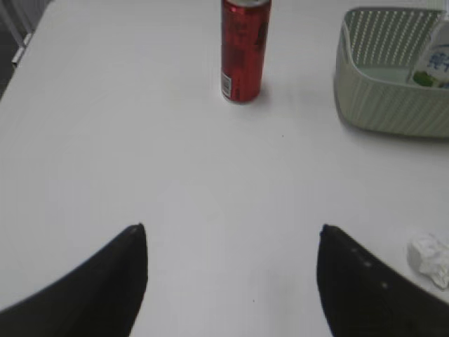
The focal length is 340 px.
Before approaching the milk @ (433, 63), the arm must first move 26.2 centimeters to the right and 3.1 centimeters up.
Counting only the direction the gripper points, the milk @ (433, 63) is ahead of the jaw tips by 36.2 centimeters.
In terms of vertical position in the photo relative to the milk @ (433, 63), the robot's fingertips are further down.
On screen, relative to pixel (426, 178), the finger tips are lower.
